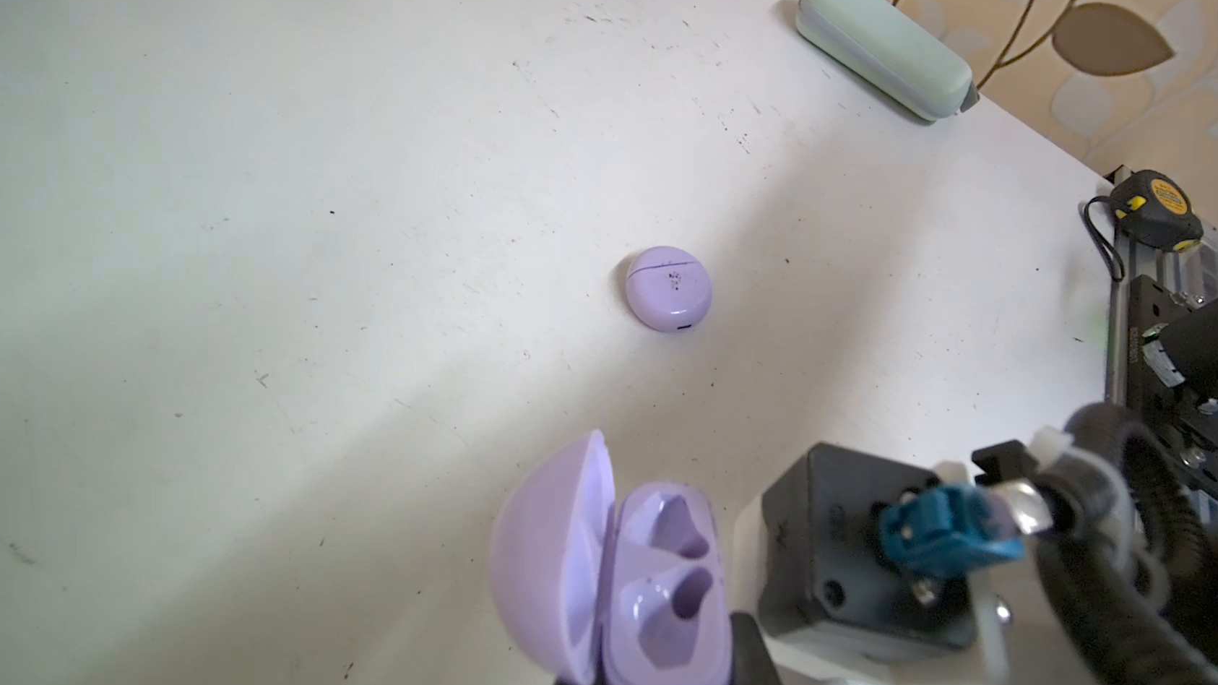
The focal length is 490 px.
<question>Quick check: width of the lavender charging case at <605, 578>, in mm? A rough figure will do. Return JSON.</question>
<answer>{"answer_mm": 45}</answer>
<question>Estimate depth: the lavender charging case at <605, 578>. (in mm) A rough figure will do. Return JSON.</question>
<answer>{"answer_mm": 86}</answer>
